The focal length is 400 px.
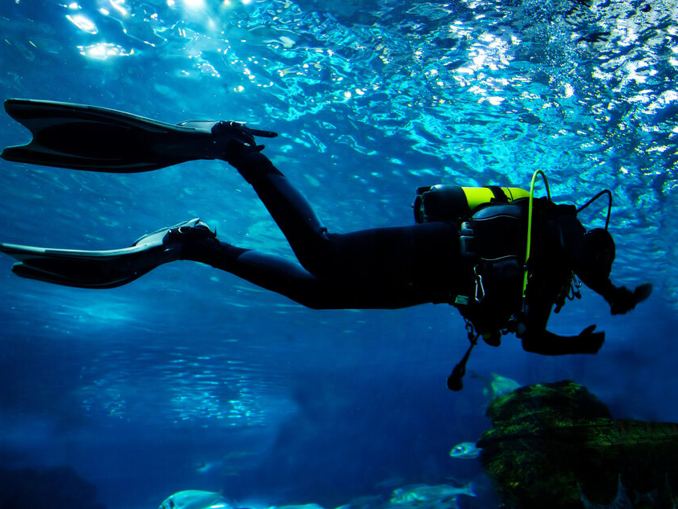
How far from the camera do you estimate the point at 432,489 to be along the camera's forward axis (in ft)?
61.7

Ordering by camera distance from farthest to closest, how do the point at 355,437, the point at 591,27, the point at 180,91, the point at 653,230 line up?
1. the point at 355,437
2. the point at 653,230
3. the point at 180,91
4. the point at 591,27

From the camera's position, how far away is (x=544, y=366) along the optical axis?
32.9 meters

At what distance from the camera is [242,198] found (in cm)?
1319

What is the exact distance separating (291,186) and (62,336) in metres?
29.2

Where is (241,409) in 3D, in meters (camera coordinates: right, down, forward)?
(-12.64, 20.19, 51.84)

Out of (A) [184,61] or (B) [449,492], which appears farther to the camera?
(B) [449,492]

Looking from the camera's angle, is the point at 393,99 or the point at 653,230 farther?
the point at 653,230

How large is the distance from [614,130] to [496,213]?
366 inches

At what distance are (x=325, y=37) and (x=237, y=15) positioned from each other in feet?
5.69

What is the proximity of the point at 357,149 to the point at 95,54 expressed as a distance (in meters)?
6.49

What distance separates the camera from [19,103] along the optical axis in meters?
3.67

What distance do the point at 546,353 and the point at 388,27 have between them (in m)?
6.86

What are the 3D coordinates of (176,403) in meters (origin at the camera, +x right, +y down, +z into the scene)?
(-18.42, 16.91, 45.28)

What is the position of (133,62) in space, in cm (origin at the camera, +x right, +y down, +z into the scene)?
(-447, -418, 866)

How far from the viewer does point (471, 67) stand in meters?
8.65

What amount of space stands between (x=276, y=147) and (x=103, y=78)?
4.23 meters

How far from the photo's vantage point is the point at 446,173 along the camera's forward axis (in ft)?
40.1

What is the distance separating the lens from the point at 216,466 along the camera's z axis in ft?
165

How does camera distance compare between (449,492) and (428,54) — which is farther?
(449,492)

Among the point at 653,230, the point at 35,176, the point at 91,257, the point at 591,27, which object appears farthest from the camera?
the point at 653,230

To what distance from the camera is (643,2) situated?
282 inches

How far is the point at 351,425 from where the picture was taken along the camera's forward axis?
114 ft
